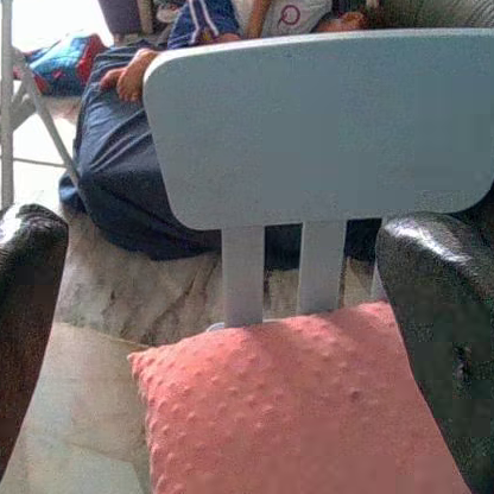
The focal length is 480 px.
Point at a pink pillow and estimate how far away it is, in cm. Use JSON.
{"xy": [306, 404], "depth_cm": 42.3}
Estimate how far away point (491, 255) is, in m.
0.075
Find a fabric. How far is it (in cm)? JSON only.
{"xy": [206, 18], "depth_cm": 105.3}
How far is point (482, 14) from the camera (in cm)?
93.3
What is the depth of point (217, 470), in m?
0.392
